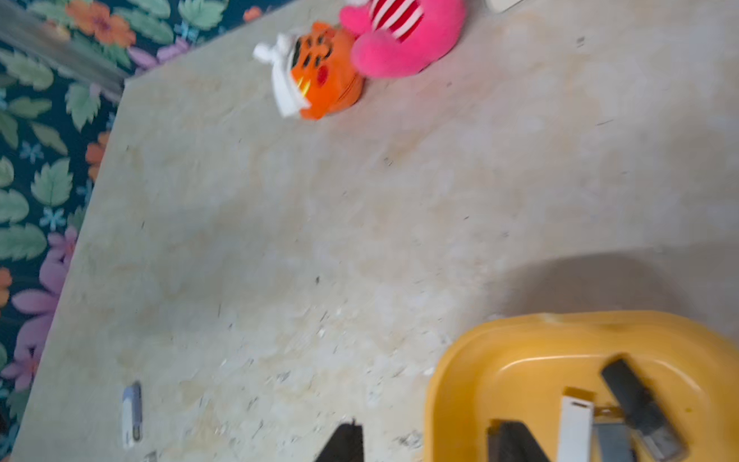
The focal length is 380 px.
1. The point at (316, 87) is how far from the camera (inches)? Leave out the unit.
14.4
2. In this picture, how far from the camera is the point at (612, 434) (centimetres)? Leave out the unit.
19.9
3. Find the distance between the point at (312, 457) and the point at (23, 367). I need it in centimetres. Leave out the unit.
58.3
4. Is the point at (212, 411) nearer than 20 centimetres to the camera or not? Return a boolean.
false
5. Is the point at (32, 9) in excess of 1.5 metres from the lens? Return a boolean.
false
